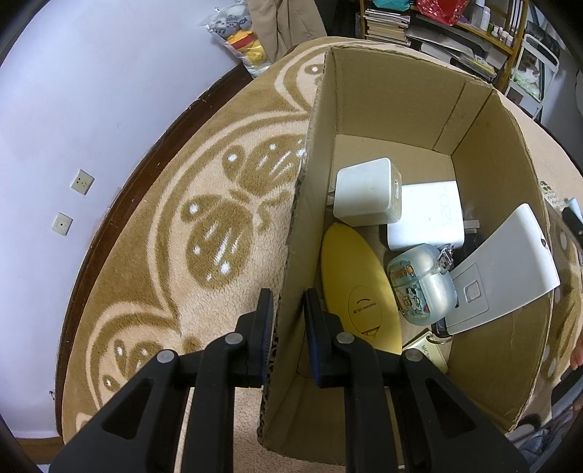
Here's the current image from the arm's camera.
the white power brick at (426, 218) distance from lens = 141 millimeters
distance the yellow oval case at (357, 291) to the white cube charger at (368, 193) = 74 millimeters
the yellow oval case at (357, 291) depth (from camera) = 164 millimeters
the spot at (180, 272) depth estimate = 218 millimeters
more remote of the white cube charger at (368, 193) and the spot at (428, 404) = The white cube charger at (368, 193)
the spot at (259, 207) distance from viewpoint = 222 millimeters
